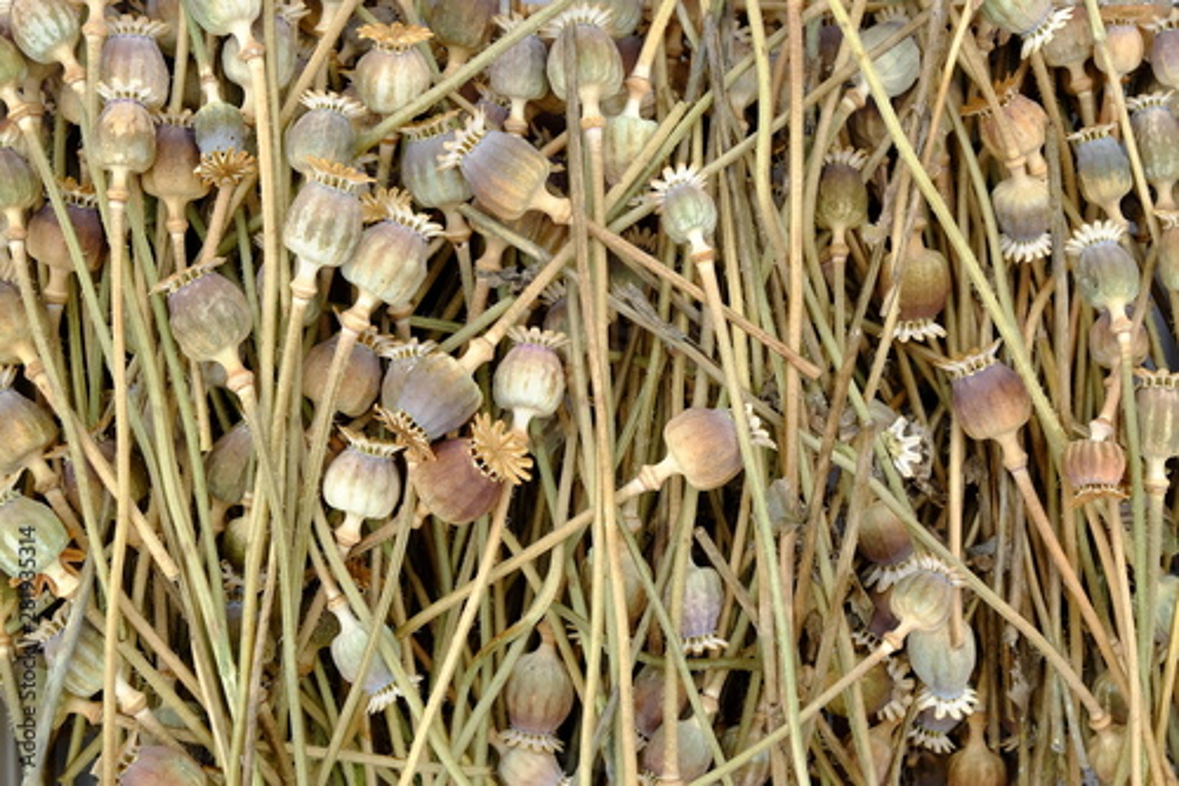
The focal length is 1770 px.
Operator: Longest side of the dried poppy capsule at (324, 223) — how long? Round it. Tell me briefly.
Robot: The object referred to as the dried poppy capsule at (324, 223) is roughly 0.05 m long.
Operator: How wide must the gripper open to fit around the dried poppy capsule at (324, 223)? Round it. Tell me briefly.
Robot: To grasp the dried poppy capsule at (324, 223), the gripper must open about 0.03 m.
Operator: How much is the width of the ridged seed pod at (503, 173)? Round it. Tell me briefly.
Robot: The ridged seed pod at (503, 173) is roughly 0.03 m across.
